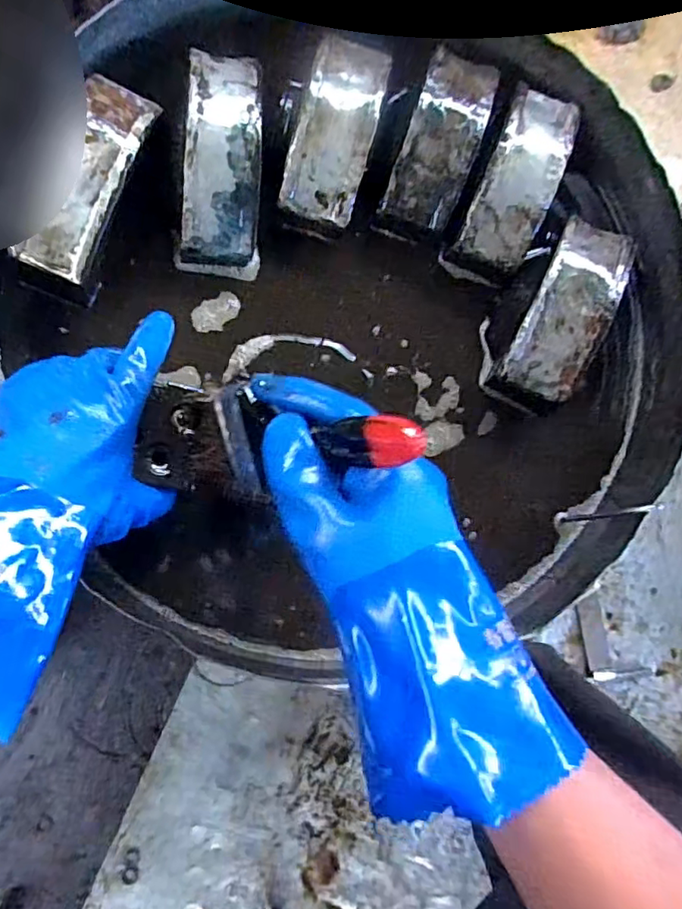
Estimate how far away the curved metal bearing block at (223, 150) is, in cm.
46.8
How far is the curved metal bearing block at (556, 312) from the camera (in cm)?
47.1
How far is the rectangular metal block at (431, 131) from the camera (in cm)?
48.2
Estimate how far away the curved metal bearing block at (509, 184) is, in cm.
48.6
